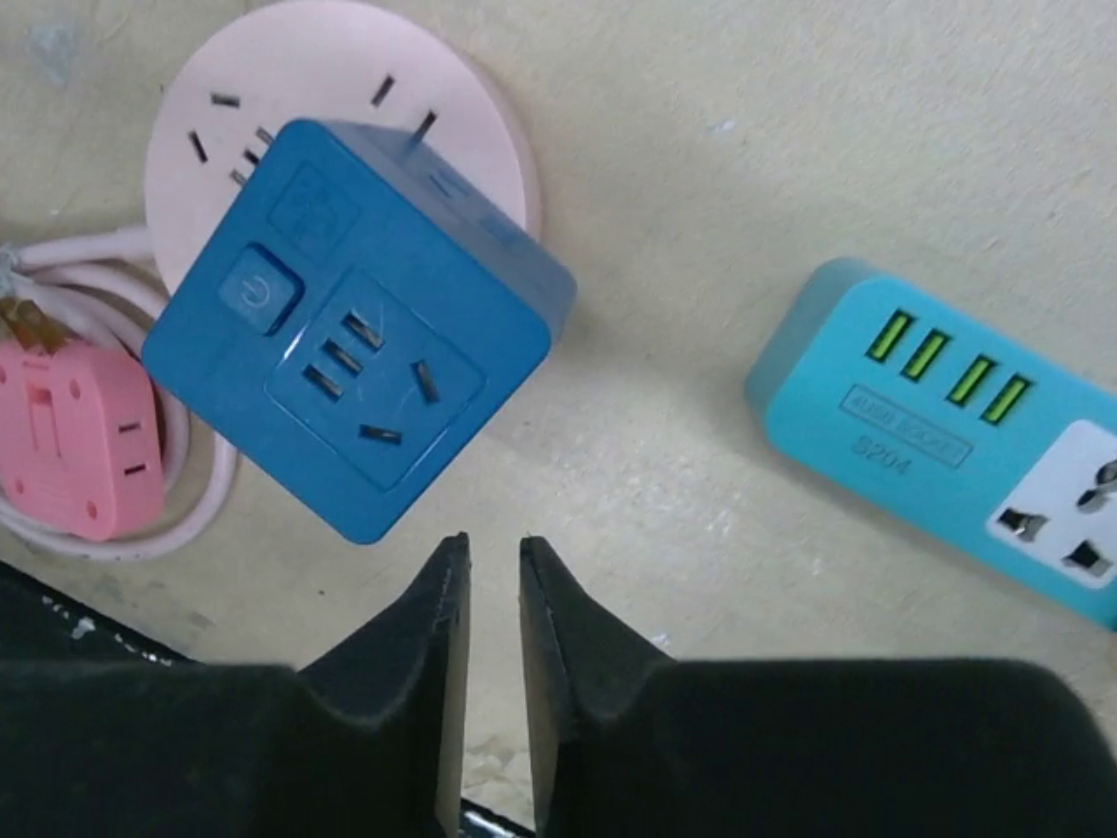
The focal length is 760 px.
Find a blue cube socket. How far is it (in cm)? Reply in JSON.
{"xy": [365, 315], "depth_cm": 13.2}
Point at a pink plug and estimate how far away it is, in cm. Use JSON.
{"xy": [74, 418], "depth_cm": 21.4}
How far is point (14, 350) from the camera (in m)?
0.225
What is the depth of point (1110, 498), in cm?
17.7
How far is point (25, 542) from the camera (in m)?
0.276
